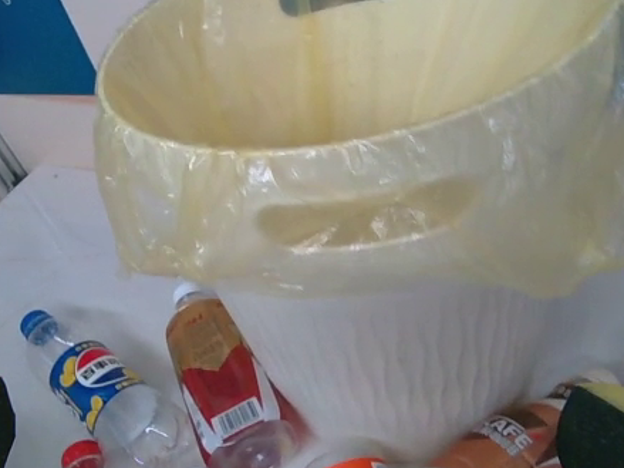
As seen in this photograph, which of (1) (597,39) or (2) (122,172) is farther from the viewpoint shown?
(2) (122,172)

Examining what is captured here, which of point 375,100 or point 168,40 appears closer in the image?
point 168,40

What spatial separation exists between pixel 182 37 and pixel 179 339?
0.235 metres

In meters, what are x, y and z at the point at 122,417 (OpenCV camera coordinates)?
(-0.143, 0.138, 0.418)

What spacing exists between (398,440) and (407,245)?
0.205 meters

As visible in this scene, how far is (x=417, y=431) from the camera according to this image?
0.370 meters

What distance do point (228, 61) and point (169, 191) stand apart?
0.199m

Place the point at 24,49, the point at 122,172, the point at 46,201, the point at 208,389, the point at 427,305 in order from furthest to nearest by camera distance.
the point at 46,201 > the point at 24,49 > the point at 208,389 > the point at 427,305 > the point at 122,172

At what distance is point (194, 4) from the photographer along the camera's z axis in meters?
0.362

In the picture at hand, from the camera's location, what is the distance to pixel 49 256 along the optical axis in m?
0.660

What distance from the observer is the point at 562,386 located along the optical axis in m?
0.398

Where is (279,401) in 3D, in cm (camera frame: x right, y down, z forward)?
(-2.4, 11.9, 40.4)

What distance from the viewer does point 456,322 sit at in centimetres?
28.5

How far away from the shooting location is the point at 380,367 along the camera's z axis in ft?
1.013

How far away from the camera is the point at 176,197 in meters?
0.225

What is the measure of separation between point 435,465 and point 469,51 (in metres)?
0.272

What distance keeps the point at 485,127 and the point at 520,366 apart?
0.230 metres

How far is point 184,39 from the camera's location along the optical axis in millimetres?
361

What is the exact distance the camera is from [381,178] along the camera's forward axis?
0.201m

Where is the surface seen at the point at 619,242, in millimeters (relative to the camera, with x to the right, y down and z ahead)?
(127, 3, 238)

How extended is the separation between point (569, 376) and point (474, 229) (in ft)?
0.887

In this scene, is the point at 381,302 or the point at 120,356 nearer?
the point at 381,302

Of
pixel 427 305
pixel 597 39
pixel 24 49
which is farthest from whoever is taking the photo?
pixel 24 49
